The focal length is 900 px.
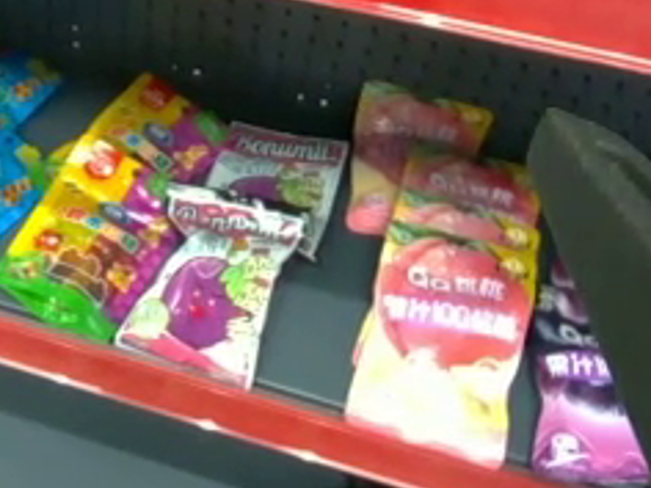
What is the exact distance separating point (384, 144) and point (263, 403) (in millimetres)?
264

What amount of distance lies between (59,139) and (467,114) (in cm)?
35.1

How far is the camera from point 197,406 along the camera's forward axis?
2.188ft

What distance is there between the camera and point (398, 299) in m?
0.70

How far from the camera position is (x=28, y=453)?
0.96 m

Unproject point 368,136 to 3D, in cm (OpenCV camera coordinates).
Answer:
(3.5, -9.3, 80.7)

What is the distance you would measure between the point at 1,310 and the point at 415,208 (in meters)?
0.33

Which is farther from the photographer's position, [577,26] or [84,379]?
[84,379]

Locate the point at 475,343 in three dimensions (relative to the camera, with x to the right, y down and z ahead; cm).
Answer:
(10.4, 7.1, 69.8)

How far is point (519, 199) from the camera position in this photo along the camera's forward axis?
786mm

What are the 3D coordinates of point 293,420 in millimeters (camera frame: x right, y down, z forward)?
(-25, 126, 664)

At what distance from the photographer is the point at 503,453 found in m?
0.68

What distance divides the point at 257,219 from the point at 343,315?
98 mm

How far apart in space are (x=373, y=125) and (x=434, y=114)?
2.02 inches

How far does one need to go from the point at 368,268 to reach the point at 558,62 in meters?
0.23

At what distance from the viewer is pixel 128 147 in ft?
2.45

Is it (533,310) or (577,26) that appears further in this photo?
(533,310)

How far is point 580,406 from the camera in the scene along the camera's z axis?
698 mm

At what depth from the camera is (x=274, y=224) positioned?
0.71 metres

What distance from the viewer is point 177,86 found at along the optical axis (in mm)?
830
